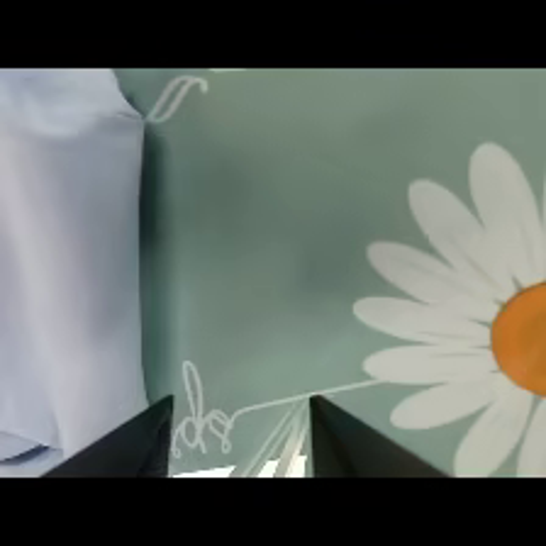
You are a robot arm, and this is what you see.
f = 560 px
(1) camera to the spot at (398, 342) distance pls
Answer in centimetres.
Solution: 19.0cm, roughly.
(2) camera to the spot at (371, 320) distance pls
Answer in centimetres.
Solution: 19.1cm, roughly.
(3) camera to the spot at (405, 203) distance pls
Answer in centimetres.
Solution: 17.0cm, roughly.
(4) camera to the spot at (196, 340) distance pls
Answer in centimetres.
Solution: 23.1cm, roughly.
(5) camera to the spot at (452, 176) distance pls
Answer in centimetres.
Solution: 16.1cm, roughly.
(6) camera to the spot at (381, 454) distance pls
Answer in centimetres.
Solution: 14.3cm, roughly.
